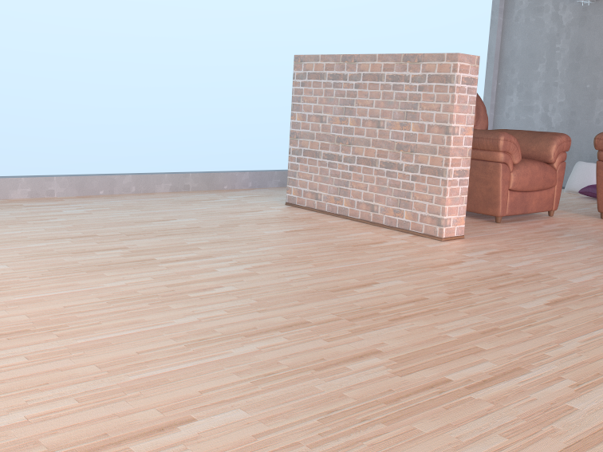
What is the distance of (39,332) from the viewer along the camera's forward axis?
2.17 meters

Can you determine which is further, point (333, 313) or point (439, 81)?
point (439, 81)

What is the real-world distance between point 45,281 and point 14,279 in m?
0.12

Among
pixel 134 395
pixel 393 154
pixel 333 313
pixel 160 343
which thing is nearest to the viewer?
pixel 134 395

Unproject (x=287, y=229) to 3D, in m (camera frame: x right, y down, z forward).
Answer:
(-0.08, 0.02, 4.12)

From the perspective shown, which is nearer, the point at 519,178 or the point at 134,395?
the point at 134,395

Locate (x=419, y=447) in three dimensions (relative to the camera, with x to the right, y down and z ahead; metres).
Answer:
(0.26, 0.49, 1.58)

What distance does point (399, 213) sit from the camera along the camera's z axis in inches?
167

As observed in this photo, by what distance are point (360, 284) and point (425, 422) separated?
4.16ft

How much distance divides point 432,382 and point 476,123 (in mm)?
3845

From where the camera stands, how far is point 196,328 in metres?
2.29

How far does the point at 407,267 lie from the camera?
3.32 m

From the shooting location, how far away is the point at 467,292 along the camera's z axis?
2.92 metres

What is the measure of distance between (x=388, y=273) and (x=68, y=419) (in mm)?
1809

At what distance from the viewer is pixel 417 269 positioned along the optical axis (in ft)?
10.8

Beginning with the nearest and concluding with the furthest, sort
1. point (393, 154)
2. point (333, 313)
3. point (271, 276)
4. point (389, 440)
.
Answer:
point (389, 440) → point (333, 313) → point (271, 276) → point (393, 154)

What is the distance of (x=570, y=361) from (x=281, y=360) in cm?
89

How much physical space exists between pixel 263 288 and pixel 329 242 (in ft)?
3.43

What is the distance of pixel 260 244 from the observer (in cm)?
365

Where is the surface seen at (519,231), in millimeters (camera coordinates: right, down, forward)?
(1398, 36, 4503)

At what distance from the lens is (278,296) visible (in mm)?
2715

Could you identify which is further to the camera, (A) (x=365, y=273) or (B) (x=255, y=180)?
(B) (x=255, y=180)

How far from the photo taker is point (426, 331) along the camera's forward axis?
2390 millimetres
